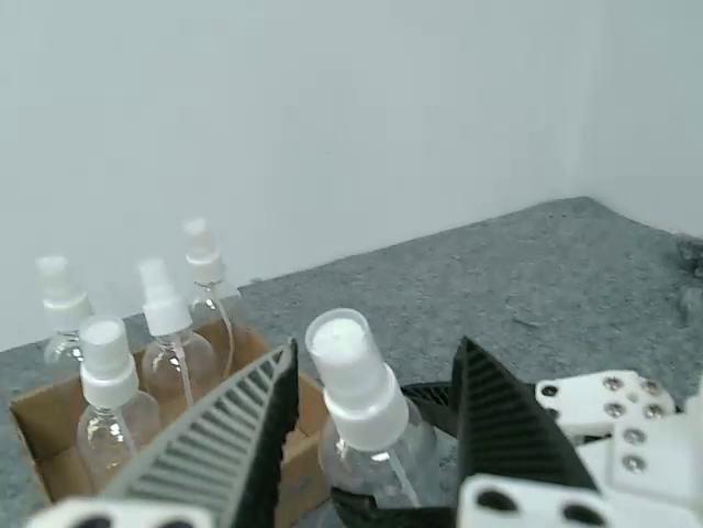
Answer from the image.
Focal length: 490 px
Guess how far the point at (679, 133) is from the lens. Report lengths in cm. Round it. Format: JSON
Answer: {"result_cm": 63}
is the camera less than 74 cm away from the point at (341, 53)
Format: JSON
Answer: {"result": true}
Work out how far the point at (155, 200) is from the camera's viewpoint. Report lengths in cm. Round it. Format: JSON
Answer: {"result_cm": 53}
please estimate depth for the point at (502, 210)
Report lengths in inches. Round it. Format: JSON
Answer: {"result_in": 29}
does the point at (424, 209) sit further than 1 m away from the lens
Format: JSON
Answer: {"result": false}
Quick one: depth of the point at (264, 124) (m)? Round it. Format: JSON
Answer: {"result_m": 0.54}
